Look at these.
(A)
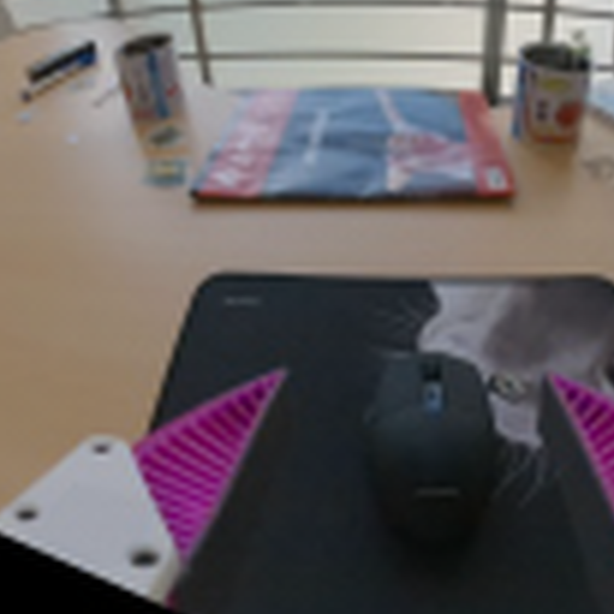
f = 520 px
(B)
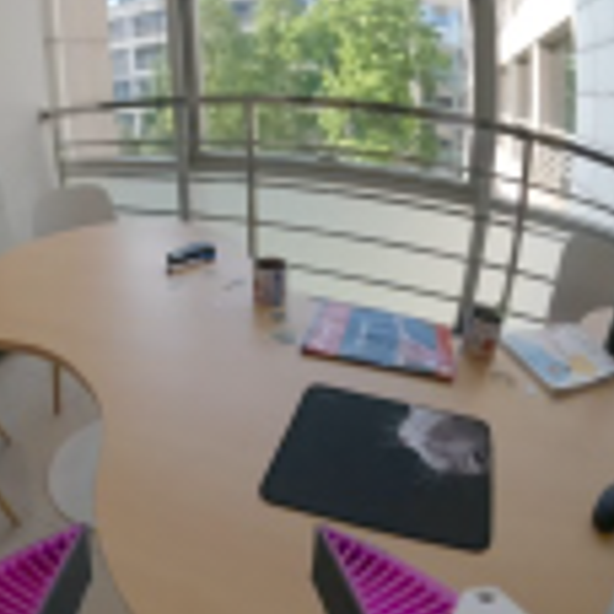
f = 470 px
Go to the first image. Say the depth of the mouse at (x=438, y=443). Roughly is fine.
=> It's roughly 9 inches from the lens.
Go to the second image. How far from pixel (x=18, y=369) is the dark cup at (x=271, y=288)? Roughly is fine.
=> Just about 66 inches.
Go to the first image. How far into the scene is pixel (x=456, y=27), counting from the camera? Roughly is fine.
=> Close to 62 inches.
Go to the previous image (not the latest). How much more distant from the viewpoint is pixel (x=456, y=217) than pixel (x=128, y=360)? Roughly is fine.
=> Depth difference is 2 inches.
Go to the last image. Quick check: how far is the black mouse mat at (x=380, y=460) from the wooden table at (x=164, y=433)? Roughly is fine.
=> roughly 12 inches
